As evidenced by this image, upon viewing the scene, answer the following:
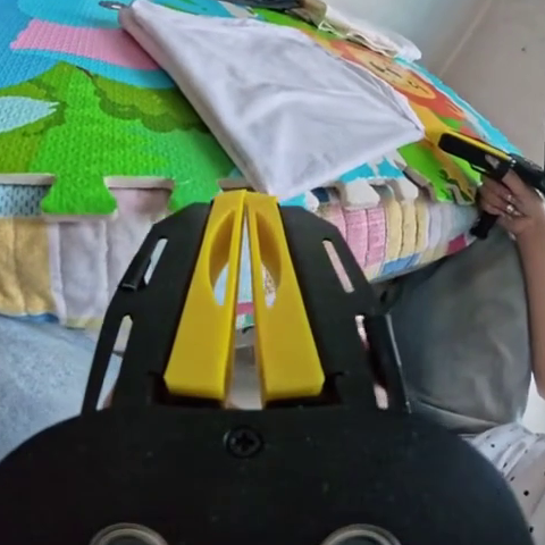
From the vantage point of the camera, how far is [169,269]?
0.288ft

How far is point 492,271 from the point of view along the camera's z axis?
49.8cm

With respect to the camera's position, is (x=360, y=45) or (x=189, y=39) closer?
(x=189, y=39)

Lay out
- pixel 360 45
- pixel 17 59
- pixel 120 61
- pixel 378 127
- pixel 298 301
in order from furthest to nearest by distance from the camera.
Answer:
pixel 360 45, pixel 378 127, pixel 120 61, pixel 17 59, pixel 298 301

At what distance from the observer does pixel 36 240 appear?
180mm

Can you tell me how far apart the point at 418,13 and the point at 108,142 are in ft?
6.031

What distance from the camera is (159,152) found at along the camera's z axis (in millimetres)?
228

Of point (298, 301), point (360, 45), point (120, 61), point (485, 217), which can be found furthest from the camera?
point (360, 45)

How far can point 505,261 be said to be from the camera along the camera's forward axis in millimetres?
489

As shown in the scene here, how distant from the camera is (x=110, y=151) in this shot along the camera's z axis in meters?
0.208

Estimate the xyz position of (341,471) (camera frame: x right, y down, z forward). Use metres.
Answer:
(0.012, 0.035, 0.051)

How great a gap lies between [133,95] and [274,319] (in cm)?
27.2

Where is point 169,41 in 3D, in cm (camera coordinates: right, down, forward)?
(-11.4, -24.9, 27.7)

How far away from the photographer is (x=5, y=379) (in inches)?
6.64

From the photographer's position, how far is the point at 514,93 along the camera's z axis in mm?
1380

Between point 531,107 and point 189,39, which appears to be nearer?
point 189,39

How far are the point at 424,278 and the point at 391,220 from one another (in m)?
0.294

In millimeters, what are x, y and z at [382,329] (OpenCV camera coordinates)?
(27, 15, 78)

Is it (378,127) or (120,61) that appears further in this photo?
(378,127)

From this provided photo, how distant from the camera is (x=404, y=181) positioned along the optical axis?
13.92 inches

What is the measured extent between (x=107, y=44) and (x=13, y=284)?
0.291 metres

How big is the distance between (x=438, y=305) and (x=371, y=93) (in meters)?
0.387

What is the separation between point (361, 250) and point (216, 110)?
0.210 meters
